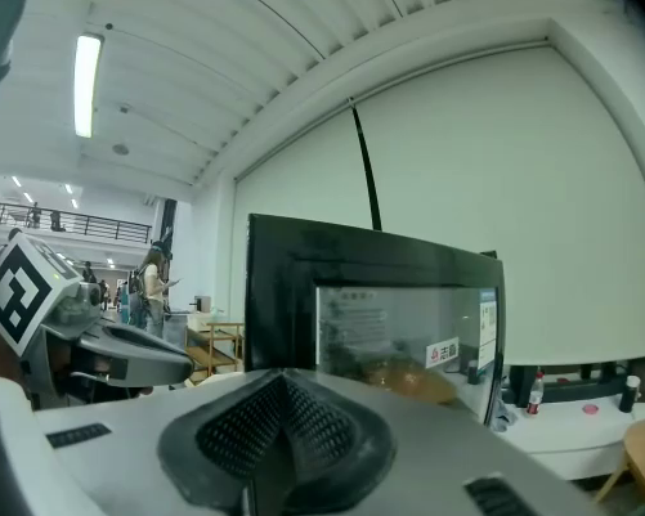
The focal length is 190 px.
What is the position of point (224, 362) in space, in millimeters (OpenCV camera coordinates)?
(-800, 887, 1376)

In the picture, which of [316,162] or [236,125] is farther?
[236,125]

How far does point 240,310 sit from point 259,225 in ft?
6.87

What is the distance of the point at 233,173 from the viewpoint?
7.330 ft

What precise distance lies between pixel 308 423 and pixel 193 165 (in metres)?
3.19

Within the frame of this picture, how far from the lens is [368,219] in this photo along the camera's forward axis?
4.206 feet

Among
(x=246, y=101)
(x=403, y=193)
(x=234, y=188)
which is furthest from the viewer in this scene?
(x=234, y=188)

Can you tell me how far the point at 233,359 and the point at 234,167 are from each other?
218.1cm

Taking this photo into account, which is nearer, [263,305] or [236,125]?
[263,305]

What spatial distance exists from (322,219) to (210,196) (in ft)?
6.03

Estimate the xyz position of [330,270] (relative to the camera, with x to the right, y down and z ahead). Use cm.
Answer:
(0.5, 0.8, 12.4)

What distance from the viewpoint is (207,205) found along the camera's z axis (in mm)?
2358

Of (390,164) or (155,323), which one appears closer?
(390,164)

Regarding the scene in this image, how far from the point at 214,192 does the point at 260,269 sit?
2730 mm

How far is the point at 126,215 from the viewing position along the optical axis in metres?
4.74

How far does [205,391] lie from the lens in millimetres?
67

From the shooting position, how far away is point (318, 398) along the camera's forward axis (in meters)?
0.08

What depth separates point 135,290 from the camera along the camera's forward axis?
55.20 inches

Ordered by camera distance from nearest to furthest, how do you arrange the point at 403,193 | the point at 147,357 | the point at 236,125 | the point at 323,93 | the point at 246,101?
the point at 147,357, the point at 403,193, the point at 323,93, the point at 246,101, the point at 236,125

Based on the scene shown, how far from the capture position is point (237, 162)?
6.786 ft

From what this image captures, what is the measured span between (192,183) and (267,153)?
1579mm

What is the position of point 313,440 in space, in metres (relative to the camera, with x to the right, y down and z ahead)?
(-0.001, 0.086, 0.071)

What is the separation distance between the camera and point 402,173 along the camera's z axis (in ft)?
3.96
